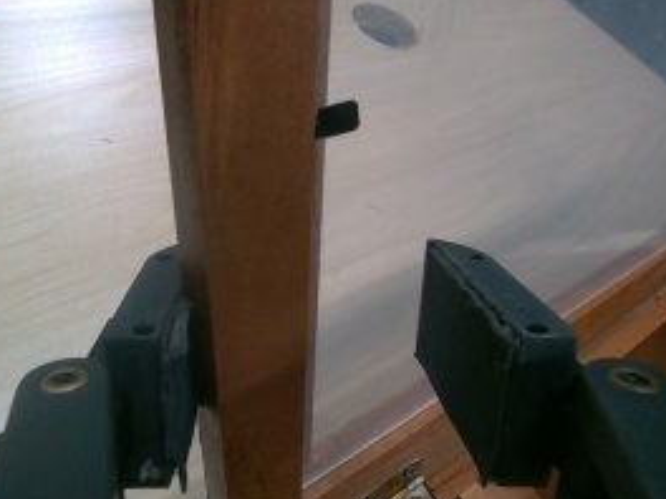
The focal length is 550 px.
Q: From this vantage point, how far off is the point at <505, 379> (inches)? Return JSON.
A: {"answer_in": 2.9}
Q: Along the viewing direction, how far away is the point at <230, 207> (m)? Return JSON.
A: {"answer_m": 0.068}
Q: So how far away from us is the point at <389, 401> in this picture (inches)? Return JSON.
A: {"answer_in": 5.0}
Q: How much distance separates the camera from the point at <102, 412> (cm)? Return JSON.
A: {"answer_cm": 5.8}
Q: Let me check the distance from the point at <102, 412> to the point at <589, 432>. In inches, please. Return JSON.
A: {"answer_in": 2.2}
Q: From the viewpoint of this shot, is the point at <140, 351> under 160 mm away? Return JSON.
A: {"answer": true}
